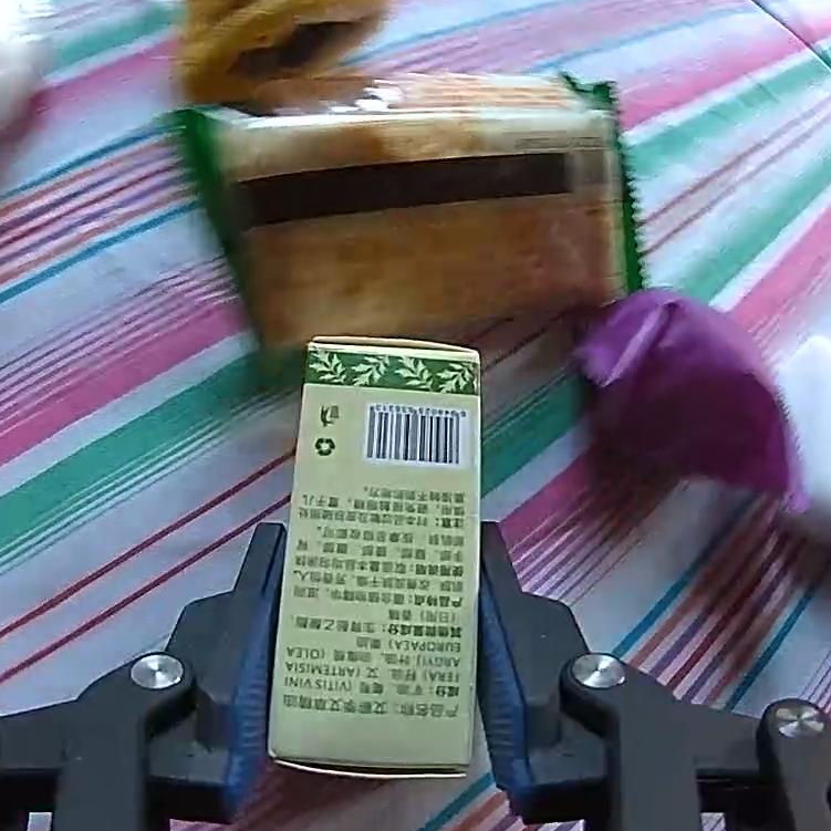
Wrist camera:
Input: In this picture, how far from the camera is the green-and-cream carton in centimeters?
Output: 9.6
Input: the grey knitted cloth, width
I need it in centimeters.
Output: not found
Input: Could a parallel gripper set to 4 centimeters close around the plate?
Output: not in view
